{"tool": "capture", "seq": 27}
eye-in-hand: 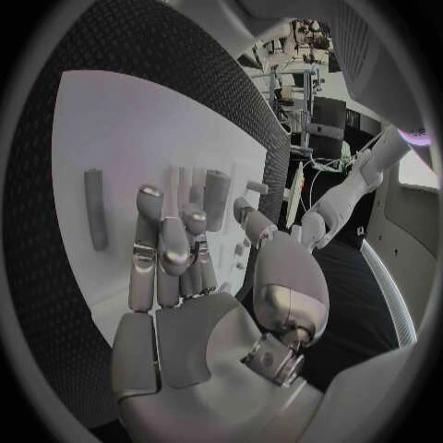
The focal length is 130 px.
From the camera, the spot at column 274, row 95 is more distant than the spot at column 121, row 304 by 29 inches.
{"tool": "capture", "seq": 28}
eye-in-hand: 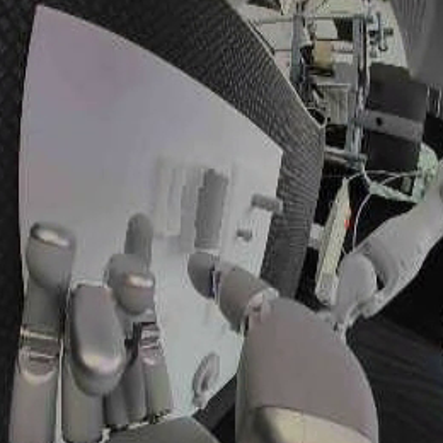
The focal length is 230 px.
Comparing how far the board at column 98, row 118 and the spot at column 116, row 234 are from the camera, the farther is the spot at column 116, row 234.
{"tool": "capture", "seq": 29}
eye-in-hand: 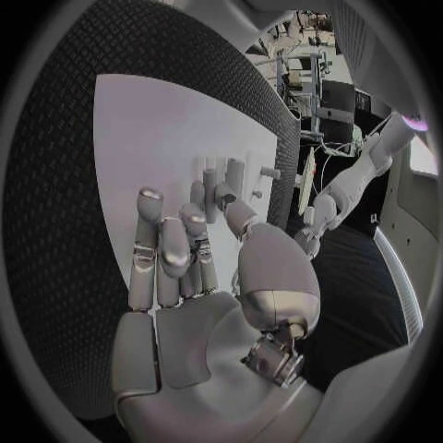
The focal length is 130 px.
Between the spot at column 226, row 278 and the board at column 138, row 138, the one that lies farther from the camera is the spot at column 226, row 278.
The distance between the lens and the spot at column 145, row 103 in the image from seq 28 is 7 inches.
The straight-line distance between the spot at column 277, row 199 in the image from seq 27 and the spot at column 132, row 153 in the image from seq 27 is 23 inches.
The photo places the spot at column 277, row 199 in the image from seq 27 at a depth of 22 inches.
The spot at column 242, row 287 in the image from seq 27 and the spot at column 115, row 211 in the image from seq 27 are 18 inches apart.
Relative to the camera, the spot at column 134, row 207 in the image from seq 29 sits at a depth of 4 inches.
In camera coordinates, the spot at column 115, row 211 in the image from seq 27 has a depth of 4 inches.
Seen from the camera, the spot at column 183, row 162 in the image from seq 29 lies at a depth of 5 inches.
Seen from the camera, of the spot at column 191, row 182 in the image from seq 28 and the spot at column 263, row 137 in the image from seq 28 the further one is the spot at column 263, row 137 in the image from seq 28.
